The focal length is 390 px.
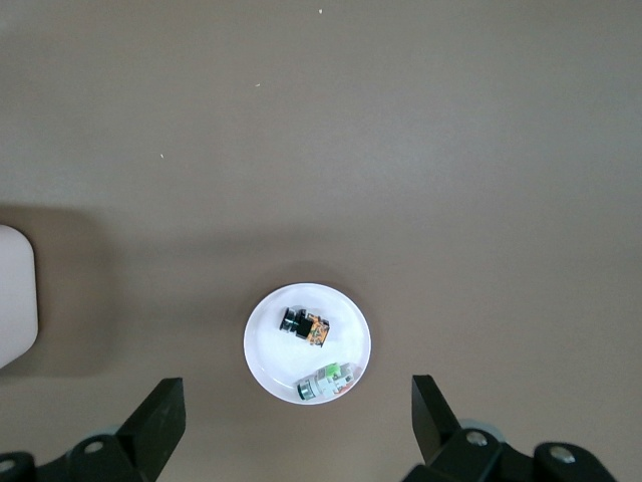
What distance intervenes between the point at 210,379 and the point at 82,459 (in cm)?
52.0

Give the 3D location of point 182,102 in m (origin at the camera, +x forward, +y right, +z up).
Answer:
(0.533, -0.195, 0.193)

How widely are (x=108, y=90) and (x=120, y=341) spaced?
1.184ft

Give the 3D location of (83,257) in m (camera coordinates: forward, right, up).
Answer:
(0.561, -0.348, -0.022)

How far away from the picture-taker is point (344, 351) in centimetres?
57.8

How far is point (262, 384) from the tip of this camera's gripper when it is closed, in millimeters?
435

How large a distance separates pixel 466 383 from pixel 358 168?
0.36m

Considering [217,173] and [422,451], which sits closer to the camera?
[422,451]

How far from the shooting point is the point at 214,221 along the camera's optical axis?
0.56 metres

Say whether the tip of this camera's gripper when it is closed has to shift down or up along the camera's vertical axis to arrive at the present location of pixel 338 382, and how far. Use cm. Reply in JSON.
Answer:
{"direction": "down", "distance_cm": 13.8}

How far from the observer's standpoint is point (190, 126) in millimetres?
537

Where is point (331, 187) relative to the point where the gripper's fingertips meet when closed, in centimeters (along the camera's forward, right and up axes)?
(38.4, 2.3, 13.8)

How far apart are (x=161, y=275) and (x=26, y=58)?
0.35 m

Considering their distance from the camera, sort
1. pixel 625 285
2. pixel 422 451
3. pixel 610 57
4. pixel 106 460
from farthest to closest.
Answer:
pixel 625 285 → pixel 610 57 → pixel 422 451 → pixel 106 460

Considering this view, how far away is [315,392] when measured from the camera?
0.56m

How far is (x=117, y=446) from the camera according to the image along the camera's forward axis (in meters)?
0.11

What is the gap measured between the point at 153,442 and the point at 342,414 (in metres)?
0.52

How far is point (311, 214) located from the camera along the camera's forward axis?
55.3cm

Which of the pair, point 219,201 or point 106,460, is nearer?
point 106,460

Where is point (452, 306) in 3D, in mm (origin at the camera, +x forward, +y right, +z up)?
(569, 191, -94)

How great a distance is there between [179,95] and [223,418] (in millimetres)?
477

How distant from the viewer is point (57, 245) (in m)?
0.56

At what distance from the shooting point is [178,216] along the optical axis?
1.816 ft

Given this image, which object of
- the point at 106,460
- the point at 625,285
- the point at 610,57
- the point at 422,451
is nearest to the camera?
the point at 106,460

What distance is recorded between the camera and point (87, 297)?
1.864ft

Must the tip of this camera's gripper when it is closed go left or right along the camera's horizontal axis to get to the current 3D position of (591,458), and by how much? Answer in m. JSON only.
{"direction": "right", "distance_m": 0.077}

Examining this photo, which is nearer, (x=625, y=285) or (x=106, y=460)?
(x=106, y=460)
